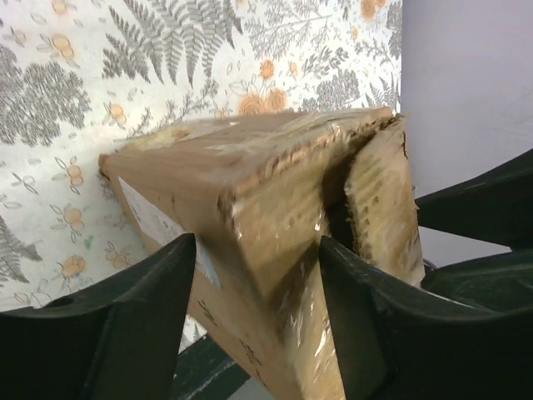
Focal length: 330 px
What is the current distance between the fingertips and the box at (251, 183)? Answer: 48 millimeters
